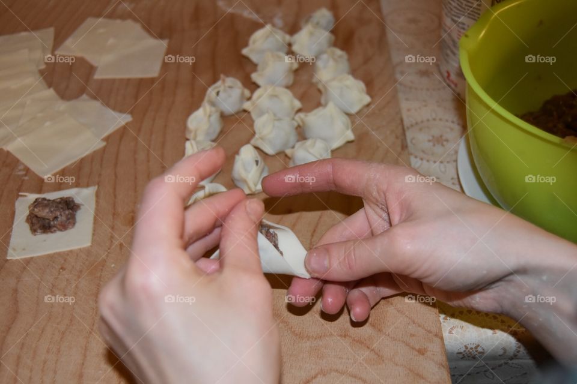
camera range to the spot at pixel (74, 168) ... 22.0 in
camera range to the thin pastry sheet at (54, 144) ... 22.5 in
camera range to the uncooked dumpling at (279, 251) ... 18.5 in
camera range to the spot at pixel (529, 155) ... 17.5 in
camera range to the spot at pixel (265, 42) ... 24.7 in
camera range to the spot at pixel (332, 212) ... 20.9 in
